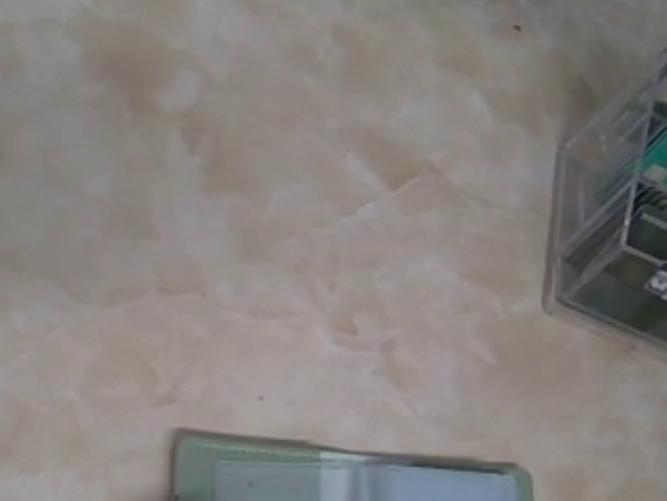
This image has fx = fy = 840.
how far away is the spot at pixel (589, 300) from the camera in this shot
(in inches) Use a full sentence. The distance between the lens and the spot at pixel (589, 300) is 16.0 inches.
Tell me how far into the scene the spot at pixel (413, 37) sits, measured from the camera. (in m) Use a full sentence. Along the camera's viewing axis, the spot at pixel (413, 37) is 0.436 metres out.
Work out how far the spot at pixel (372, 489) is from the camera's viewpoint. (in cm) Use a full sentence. Measured from the camera, the spot at pixel (372, 489) is 32.8 centimetres away.
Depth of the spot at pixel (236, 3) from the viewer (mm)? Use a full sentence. The z-distance from the camera to the spot at pixel (236, 3) is 394 millimetres.
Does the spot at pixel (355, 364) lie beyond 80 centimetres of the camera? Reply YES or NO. NO
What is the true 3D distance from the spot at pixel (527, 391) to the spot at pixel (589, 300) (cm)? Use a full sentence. The spot at pixel (589, 300) lies at a distance from the spot at pixel (527, 391) of about 5.5 centimetres.
